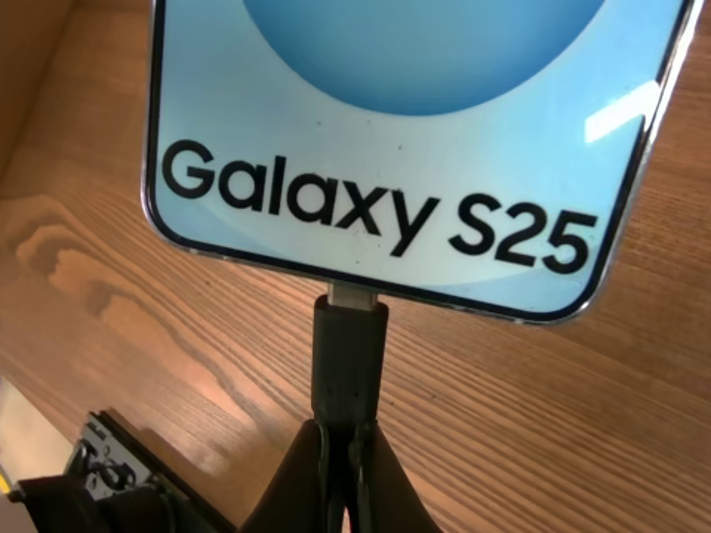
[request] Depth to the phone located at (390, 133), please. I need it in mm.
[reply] approx. 69 mm
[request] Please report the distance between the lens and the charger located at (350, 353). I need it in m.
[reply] approx. 0.085 m
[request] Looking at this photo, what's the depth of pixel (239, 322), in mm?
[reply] approx. 471 mm
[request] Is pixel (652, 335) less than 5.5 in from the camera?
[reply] no
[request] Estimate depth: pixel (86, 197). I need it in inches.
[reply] approx. 24.2 in
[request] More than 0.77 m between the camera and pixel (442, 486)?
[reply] no
